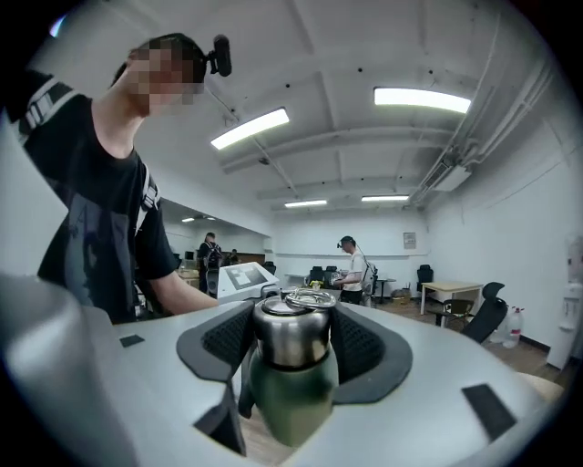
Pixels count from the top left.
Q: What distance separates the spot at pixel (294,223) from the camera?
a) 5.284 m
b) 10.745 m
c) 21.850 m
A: a)
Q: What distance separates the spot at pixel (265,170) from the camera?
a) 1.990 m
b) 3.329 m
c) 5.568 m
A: b)
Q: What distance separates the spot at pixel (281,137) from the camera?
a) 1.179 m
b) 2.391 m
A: b)
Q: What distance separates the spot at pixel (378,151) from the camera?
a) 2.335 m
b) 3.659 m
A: a)
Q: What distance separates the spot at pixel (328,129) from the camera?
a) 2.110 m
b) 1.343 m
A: a)
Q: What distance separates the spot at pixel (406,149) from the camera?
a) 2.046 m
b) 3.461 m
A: a)
